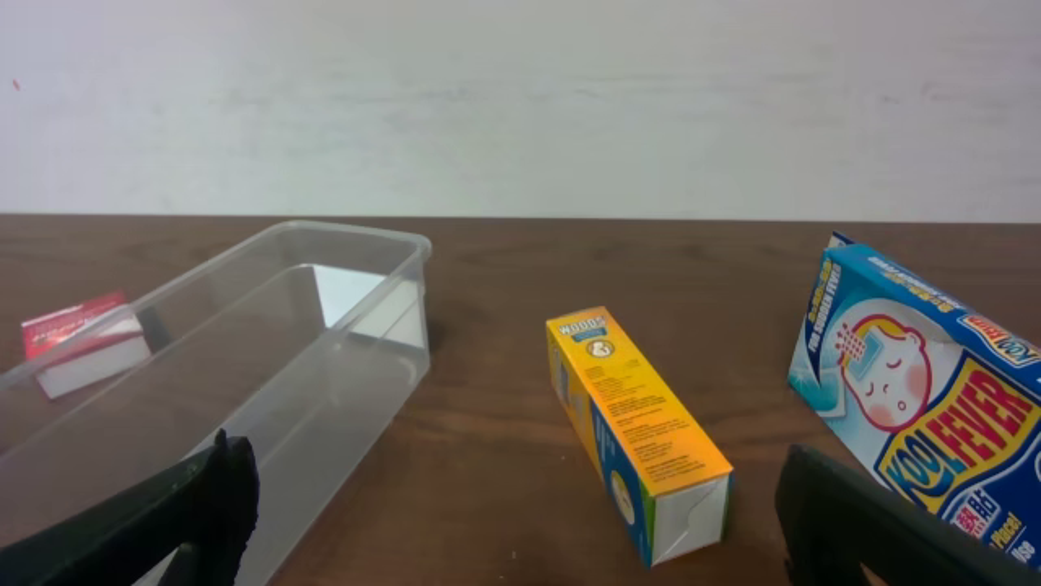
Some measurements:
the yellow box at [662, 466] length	14.6 centimeters
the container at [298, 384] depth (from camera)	24.5 centimeters
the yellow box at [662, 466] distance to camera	23.4 centimeters
